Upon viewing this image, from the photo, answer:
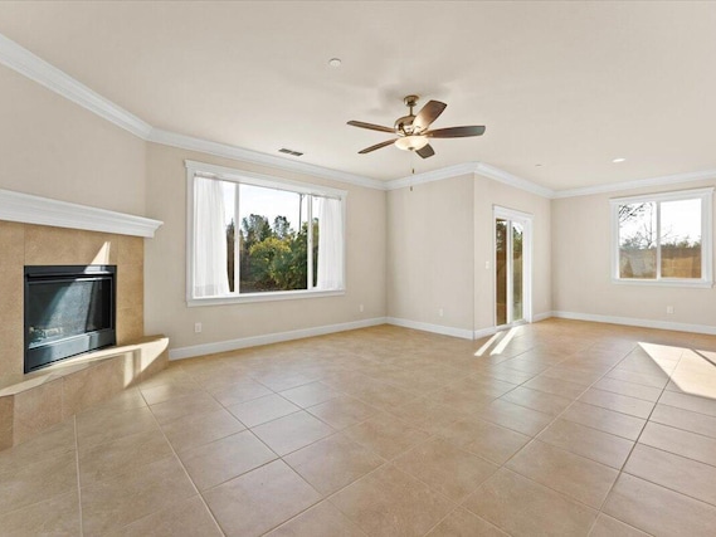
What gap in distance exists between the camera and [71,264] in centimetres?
306

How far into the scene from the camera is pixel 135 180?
12.6 ft

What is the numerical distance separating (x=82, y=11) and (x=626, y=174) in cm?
750

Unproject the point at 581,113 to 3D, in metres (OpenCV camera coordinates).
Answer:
(2.35, -1.62, 3.62)

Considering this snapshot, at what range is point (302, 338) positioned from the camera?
17.6 ft

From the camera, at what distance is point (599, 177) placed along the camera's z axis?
6.29 m

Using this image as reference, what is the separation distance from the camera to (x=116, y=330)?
3.58 meters

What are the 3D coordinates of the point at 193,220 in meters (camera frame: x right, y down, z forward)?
(-2.11, -0.61, 4.33)

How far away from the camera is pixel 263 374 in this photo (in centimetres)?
370

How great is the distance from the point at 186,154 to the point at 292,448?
148 inches

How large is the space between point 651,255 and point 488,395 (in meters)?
5.64

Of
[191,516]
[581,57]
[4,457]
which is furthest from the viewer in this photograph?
[581,57]

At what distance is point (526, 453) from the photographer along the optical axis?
2.21 metres

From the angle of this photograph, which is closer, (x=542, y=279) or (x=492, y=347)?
(x=492, y=347)

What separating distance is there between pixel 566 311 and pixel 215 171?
7414 millimetres

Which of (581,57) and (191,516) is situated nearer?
(191,516)

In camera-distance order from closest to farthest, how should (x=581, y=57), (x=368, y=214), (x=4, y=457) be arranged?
(x=4, y=457)
(x=581, y=57)
(x=368, y=214)

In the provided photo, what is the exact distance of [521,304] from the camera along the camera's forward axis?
6.91 m

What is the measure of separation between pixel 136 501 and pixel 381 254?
17.8 ft

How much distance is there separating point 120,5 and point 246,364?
3.39 metres

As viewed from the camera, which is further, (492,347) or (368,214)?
(368,214)

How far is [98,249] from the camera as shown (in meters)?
3.36

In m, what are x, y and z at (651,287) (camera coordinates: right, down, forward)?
(5.45, 0.35, 6.43)
